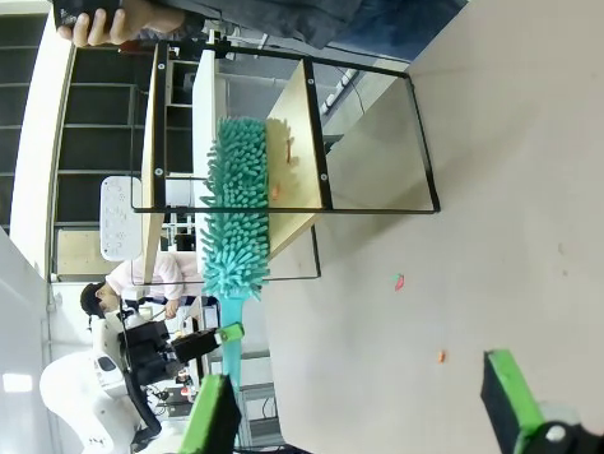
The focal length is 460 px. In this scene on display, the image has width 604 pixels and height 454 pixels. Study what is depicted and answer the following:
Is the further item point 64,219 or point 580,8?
point 64,219

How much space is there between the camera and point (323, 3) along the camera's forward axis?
0.679m

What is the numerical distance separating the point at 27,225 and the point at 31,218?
90mm

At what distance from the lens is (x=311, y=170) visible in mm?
519

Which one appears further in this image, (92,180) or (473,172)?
(92,180)

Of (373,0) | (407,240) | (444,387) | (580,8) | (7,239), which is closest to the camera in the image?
(580,8)

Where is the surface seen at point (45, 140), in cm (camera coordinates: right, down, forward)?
(-316.5, -104.3, 496.0)

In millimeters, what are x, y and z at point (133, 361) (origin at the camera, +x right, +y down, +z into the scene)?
(-251, 195, 625)

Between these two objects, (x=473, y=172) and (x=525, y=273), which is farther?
(x=473, y=172)

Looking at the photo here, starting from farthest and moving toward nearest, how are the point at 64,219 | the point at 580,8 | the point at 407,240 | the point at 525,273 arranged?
the point at 64,219 > the point at 407,240 > the point at 525,273 > the point at 580,8

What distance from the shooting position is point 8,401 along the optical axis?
3.411 meters

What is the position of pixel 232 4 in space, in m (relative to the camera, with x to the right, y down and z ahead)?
(-0.116, -0.352, 0.666)

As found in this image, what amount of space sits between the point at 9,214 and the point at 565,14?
5.695m

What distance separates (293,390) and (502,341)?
2.376ft

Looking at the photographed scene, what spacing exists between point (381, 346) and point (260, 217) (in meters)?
0.271

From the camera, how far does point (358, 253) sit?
75.4 cm

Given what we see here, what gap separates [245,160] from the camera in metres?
0.687

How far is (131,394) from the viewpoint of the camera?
1.980ft

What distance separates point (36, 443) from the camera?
12.692 feet

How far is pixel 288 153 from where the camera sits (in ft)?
1.937

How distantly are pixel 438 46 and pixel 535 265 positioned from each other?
308 mm

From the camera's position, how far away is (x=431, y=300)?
0.572 m

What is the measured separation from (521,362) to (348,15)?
58.4 centimetres
